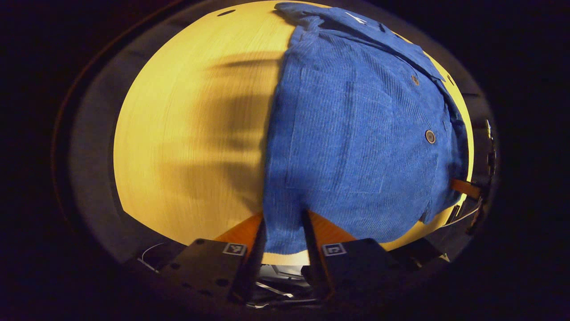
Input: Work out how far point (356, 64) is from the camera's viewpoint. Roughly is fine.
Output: That's 0.12 meters.
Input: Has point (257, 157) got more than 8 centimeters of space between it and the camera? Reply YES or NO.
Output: YES
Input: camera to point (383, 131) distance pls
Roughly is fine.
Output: I'd estimate 0.13 meters.
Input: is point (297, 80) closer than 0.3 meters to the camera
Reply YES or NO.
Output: YES
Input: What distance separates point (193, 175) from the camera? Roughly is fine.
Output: I'd estimate 0.14 meters.
